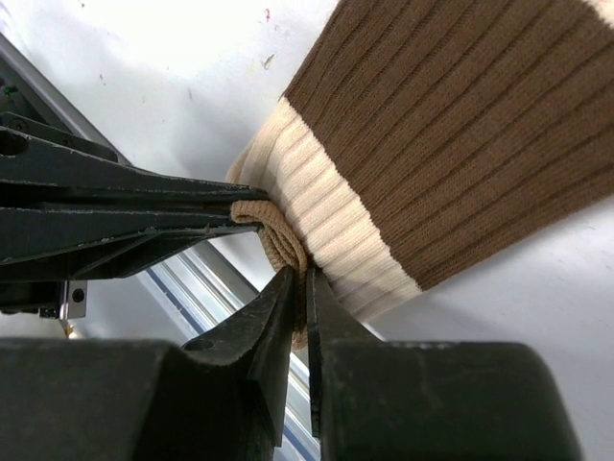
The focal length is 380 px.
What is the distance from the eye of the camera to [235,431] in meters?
0.06

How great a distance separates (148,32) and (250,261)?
0.12 meters

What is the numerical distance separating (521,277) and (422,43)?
6.5cm

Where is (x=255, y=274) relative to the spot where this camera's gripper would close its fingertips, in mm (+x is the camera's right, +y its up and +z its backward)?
(-25, -5, -44)

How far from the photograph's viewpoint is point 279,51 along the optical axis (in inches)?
5.06

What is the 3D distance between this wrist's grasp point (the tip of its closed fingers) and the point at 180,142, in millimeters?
103

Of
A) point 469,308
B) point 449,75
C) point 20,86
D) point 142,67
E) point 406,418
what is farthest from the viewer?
point 20,86

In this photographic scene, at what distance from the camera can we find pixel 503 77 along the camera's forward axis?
3.26 inches

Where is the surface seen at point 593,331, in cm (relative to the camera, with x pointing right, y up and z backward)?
(6.8, -2.5, -9.2)

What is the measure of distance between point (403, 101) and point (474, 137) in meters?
0.02

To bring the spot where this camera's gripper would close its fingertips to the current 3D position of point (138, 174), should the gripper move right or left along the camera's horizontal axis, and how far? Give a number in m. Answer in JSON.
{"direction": "left", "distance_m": 0.052}

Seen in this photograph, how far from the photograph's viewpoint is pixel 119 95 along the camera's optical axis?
229 millimetres

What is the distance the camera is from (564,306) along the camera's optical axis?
0.09 meters

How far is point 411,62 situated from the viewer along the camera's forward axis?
0.10 meters

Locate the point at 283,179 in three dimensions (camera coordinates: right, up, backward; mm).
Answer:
(-11, 17, -133)

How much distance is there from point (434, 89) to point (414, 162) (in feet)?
0.06

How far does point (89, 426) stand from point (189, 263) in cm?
22.1

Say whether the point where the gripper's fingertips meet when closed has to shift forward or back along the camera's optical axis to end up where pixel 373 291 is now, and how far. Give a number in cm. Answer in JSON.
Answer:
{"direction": "back", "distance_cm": 2.4}

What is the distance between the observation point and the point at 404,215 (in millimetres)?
108

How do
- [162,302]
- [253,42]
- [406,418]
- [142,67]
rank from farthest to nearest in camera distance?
[162,302] > [142,67] > [253,42] > [406,418]

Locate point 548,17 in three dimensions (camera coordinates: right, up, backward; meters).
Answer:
(0.046, 0.042, -0.074)

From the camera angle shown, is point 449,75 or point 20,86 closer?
point 449,75

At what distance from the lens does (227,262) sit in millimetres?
212

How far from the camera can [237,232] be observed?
148 mm

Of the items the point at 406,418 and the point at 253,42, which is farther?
the point at 253,42

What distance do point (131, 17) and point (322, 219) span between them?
152 millimetres

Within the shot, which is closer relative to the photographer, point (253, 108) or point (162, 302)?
point (253, 108)
